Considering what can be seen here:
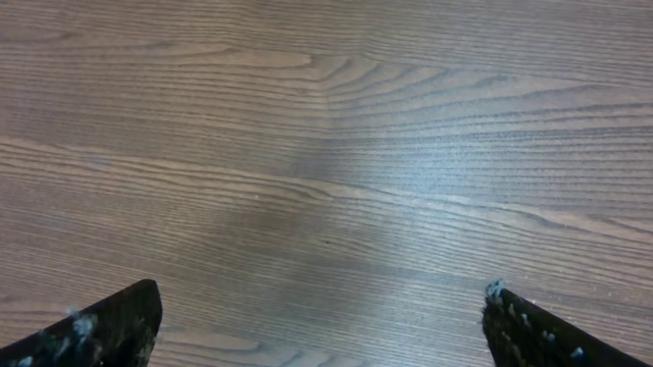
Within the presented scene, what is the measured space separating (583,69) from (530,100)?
55mm

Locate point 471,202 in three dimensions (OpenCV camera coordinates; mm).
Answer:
(134, 17, 307)

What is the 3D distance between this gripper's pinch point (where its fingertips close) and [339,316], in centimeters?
23.7

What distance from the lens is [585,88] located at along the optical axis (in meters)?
0.302

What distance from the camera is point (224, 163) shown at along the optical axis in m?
0.331

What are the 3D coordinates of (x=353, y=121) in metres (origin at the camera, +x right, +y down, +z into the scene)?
(0.025, -0.060, 0.321)

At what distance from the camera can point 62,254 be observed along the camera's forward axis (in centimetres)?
34.3

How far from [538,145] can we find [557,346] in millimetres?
287

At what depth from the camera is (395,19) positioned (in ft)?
1.056

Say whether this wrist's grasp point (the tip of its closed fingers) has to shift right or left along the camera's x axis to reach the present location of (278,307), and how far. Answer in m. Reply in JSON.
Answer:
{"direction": "left", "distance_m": 0.047}

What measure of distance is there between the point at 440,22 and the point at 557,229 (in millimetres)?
222

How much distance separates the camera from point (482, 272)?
30.3cm

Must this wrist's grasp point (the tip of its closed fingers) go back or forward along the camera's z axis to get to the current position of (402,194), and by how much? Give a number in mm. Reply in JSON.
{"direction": "forward", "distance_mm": 218}

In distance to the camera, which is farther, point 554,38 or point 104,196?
point 104,196

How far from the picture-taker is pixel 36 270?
34.5 cm

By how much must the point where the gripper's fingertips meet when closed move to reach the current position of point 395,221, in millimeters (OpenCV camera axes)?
(65, 2, 217)

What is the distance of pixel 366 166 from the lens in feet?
1.042

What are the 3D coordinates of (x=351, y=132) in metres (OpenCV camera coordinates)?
(0.023, -0.050, 0.320)

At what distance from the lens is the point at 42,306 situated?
0.343 metres

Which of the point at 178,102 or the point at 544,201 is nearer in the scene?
the point at 544,201

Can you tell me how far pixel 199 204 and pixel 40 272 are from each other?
0.189 metres

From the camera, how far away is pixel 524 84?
307 millimetres

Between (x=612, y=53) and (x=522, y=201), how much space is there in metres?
0.159

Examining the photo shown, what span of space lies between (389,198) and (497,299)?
0.225 m

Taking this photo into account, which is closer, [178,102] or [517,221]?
[517,221]
